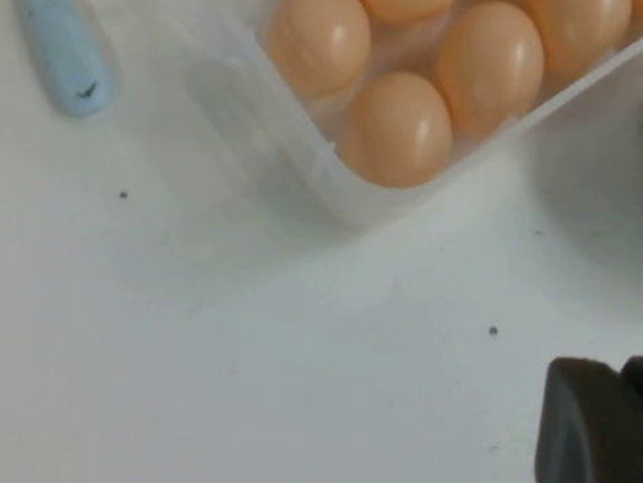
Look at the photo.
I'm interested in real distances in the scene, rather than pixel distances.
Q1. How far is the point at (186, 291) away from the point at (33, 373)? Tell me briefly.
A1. Close to 7.0cm.

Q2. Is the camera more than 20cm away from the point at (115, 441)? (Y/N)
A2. Y

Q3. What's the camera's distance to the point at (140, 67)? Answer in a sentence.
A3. Its depth is about 37.2cm.

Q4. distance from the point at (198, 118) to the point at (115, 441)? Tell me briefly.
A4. About 14.3cm, straight-line.

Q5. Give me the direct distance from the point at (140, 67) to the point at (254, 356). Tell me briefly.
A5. Just about 14.1cm.

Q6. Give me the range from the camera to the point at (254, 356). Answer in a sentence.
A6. It's 34.3cm away.

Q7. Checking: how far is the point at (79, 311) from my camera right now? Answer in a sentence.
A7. It's about 34.5cm away.

